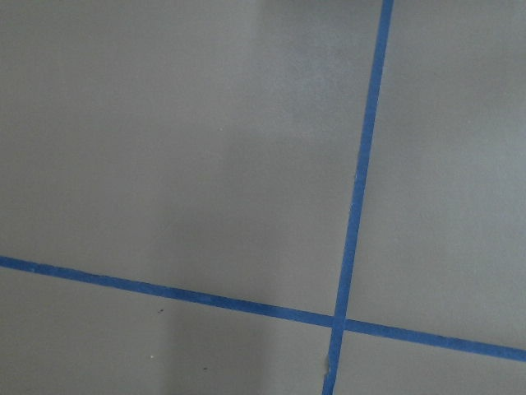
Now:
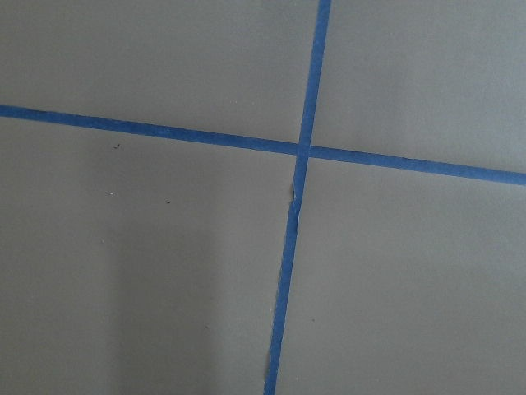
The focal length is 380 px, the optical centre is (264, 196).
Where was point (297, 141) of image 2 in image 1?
[332, 313]
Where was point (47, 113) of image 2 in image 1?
[100, 276]
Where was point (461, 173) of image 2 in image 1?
[498, 353]
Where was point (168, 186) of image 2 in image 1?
[205, 352]
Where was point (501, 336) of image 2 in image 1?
out of view
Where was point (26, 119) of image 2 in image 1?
[80, 281]
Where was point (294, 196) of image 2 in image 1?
[329, 369]
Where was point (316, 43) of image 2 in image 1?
[350, 222]
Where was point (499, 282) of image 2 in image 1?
out of view
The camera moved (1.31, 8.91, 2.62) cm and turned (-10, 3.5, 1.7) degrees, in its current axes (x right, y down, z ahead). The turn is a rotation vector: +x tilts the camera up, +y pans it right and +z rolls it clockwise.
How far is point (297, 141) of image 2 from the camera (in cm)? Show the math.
In image 1: (332, 313)
Lens distortion: small
Without the rotation = (332, 313) rotated by (10, -3.5, -1.7) degrees = (309, 241)
Parallax in y = 241 − 141 = 100 px
Pixels from centre = 241 − 196 = 45 px
Depth = (focal length × move down − pixels from centre × move ahead) ÷ parallax = (380 × 8.91 − 45 × 2.62) ÷ 100 = (3385.8 − 117.9) ÷ 100 = 3267.9 ÷ 100 = 32.7 cm
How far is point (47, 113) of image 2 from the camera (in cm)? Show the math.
In image 1: (100, 276)
Lens distortion: small
Without the rotation = (100, 276) rotated by (10, -3.5, -1.7) degrees = (77, 215)
Parallax in y = 215 − 113 = 102 px
Pixels from centre = 215 − 196 = 19 px
Depth = (focal length × move down − pixels from centre × move ahead) ÷ parallax = (380 × 8.91 − 19 × 2.62) ÷ 102 = (3385.8 − 49.78) ÷ 102 = 3336.02 ÷ 102 = 32.7 cm
